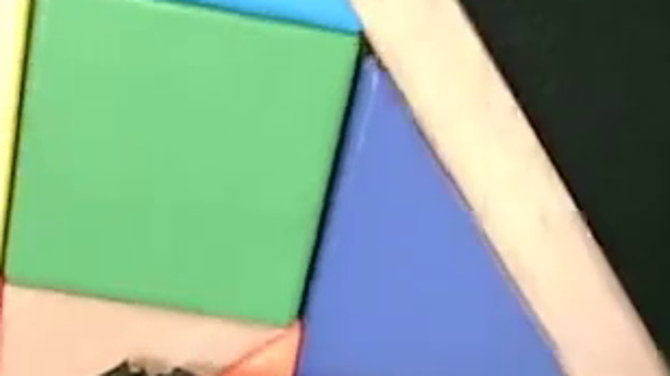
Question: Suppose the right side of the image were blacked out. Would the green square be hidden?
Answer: no

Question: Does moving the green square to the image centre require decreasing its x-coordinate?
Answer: no

